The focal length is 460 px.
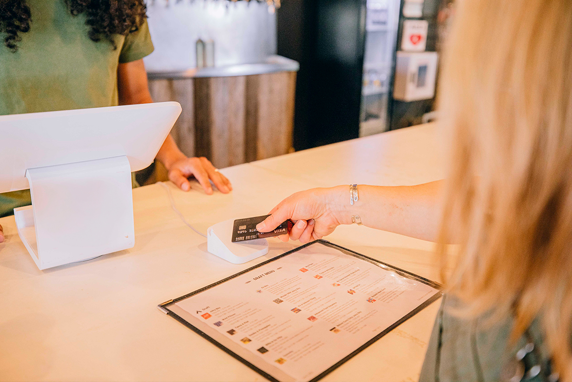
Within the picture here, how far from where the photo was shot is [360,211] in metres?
1.01

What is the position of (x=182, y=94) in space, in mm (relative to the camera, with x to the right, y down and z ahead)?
(-748, -696, 3299)

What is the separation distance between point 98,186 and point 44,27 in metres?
0.71

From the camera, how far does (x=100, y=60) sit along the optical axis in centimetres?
144

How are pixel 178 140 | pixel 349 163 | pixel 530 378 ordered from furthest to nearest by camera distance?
pixel 178 140
pixel 349 163
pixel 530 378

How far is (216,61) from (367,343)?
364 centimetres

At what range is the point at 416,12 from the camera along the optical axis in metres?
4.42

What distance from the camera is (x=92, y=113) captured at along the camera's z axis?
804 mm

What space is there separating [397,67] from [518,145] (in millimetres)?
4282

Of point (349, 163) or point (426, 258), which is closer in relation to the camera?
point (426, 258)

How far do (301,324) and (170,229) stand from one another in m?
0.51

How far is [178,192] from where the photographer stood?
4.58 ft

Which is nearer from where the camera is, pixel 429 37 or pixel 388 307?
pixel 388 307

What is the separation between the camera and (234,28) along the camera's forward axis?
13.2ft

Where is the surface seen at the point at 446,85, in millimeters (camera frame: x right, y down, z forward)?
(174, -114, 493)

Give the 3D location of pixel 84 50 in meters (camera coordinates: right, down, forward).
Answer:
(-0.62, -0.43, 1.41)

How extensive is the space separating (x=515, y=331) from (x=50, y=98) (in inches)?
54.6

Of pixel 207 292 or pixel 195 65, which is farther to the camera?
pixel 195 65

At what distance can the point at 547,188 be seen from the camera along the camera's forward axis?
1.47 ft

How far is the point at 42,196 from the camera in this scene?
2.85ft

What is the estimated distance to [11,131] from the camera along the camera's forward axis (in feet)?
2.45

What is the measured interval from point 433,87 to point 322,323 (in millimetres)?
4603

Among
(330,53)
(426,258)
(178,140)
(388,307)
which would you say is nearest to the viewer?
(388,307)
